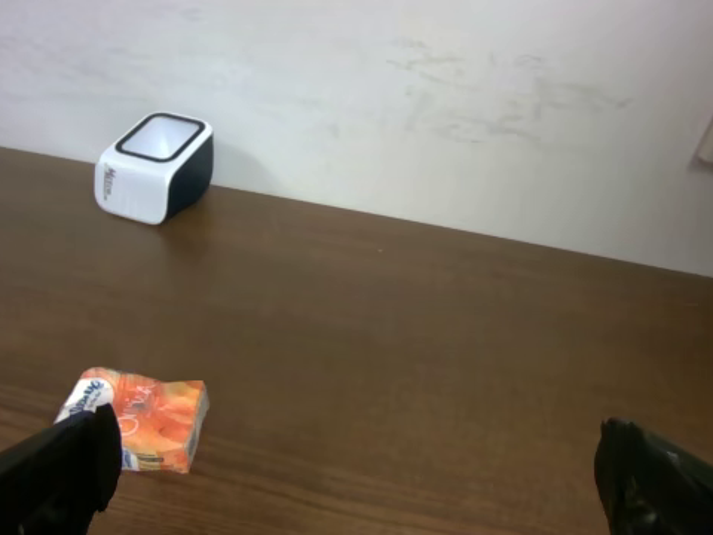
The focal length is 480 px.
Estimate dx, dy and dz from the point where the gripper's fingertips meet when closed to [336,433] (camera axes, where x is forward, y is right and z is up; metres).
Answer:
(0.216, -0.011, -0.072)

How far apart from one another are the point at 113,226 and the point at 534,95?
0.482 meters

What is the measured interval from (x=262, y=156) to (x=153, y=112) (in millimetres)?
147

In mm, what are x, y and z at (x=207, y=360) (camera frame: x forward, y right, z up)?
(352, -110, -68)

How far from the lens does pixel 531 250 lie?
23.79 inches

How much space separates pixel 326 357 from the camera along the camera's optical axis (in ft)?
1.224

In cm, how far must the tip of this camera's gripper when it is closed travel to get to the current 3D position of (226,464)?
21.4

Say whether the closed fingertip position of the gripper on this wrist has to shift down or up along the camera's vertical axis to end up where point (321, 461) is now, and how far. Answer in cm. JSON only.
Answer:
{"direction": "down", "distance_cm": 8.3}

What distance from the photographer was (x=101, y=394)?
0.274 metres

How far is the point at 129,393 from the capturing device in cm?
27.8

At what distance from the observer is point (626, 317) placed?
1.631 ft

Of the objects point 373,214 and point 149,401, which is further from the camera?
point 373,214

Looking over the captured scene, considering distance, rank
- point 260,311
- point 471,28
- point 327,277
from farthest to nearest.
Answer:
point 471,28
point 327,277
point 260,311

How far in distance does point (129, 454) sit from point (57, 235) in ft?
1.002

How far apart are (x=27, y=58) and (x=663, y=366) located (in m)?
0.780

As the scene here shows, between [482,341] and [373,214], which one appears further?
[373,214]

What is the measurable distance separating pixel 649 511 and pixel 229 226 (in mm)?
505

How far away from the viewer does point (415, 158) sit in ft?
1.946

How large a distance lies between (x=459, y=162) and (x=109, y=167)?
1.306ft

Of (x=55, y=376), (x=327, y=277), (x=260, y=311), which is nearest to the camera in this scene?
(x=55, y=376)

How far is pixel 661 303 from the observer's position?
536 millimetres

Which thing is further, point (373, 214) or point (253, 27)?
point (373, 214)

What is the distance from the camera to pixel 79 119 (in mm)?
614

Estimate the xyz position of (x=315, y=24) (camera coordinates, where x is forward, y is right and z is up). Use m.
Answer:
(0.533, -0.046, 0.270)

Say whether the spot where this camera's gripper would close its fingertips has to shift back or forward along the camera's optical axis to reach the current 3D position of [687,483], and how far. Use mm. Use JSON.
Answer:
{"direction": "back", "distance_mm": 24}

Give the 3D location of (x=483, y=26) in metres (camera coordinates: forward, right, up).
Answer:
(0.517, 0.136, 0.259)

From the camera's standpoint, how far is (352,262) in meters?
0.509
